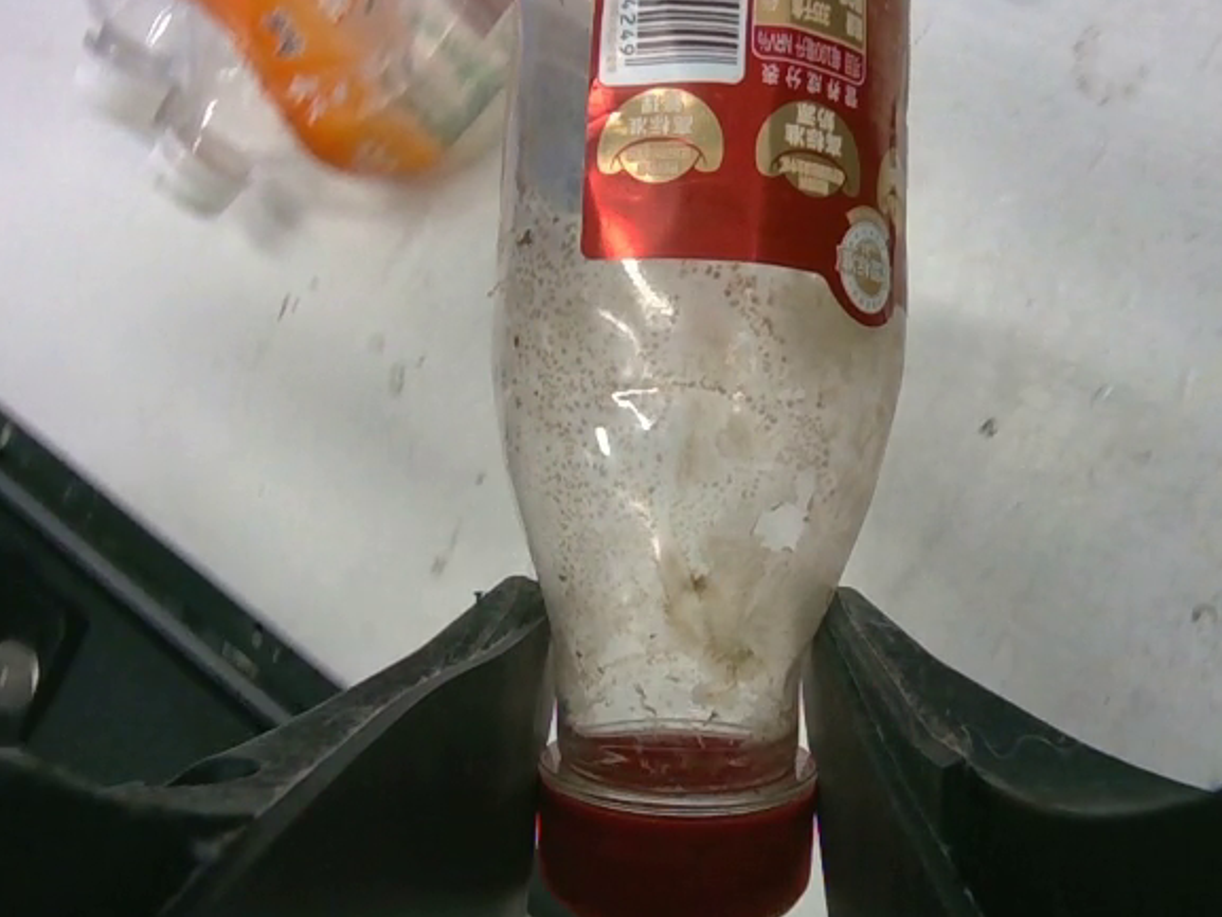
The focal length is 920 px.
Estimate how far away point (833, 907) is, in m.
0.118
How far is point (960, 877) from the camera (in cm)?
6.5
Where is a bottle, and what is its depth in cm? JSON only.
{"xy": [699, 242], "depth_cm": 10.9}
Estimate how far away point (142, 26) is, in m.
0.358
